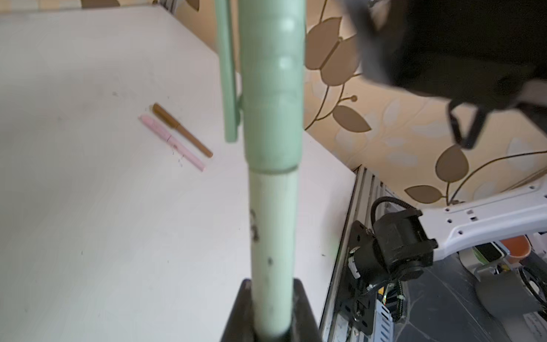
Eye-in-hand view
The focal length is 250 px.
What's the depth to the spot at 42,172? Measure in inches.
12.2 inches.
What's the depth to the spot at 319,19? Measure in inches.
23.0 inches.
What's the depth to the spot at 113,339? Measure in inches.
10.4 inches.
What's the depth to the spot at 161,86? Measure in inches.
19.3 inches.
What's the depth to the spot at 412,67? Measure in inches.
5.2 inches.
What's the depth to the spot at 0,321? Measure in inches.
9.2 inches.
